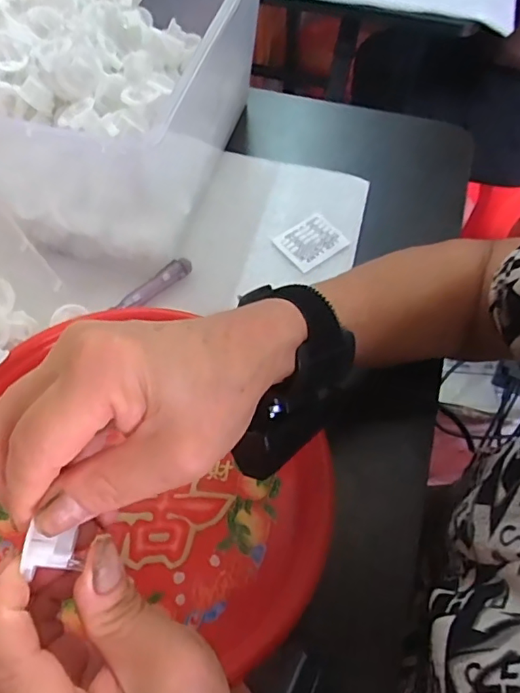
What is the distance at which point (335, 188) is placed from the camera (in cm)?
47.1

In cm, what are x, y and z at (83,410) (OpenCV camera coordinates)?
(-5.9, 2.1, 17.7)

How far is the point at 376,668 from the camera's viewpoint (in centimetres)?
39.0

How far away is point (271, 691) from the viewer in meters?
0.241

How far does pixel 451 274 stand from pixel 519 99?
59.8cm

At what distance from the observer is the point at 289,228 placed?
0.445 meters

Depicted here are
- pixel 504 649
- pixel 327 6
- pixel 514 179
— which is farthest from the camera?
pixel 514 179

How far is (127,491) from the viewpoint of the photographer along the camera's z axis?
0.188m

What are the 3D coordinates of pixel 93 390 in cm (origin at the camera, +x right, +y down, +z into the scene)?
(-5.5, 1.5, 17.6)

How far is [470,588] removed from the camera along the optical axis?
0.948ft

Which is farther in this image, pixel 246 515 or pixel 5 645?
pixel 246 515

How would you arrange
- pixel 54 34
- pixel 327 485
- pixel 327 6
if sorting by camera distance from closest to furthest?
pixel 327 485, pixel 54 34, pixel 327 6

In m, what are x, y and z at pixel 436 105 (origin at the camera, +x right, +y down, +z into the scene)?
(0.267, -0.365, 0.799)

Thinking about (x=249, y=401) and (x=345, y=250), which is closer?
(x=249, y=401)

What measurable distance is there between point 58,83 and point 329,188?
23.4 centimetres

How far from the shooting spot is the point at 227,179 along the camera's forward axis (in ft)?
1.525

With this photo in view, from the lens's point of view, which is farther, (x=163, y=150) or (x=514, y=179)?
(x=514, y=179)

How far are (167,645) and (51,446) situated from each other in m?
0.084

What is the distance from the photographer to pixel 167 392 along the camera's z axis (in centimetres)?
18.3

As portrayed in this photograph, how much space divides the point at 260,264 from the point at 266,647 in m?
0.274

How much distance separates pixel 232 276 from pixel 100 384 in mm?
263

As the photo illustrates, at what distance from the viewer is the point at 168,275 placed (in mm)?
413

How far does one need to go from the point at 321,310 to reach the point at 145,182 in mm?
228
